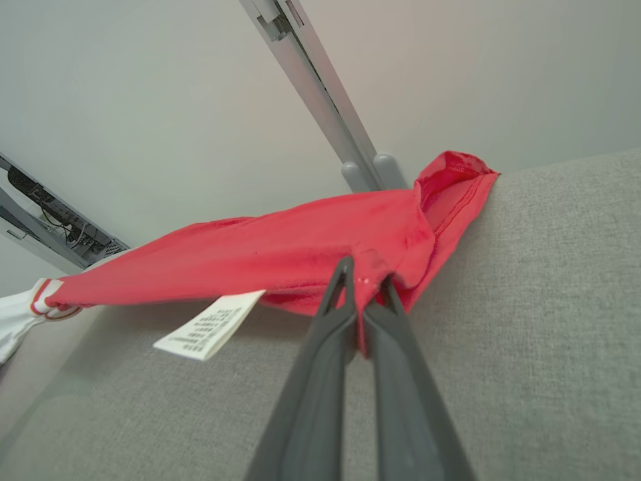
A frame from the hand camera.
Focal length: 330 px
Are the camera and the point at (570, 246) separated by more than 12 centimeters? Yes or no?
yes

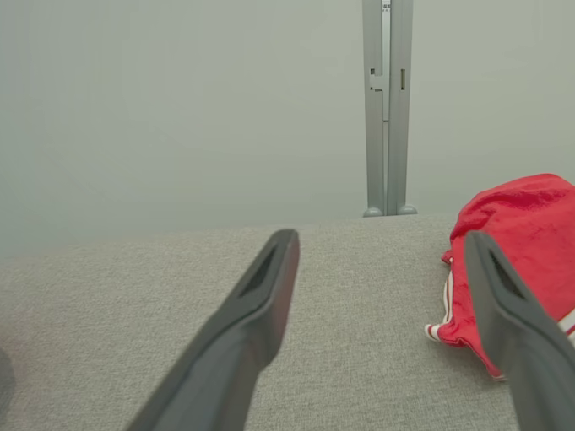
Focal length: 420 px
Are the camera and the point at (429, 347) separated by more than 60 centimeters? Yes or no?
no

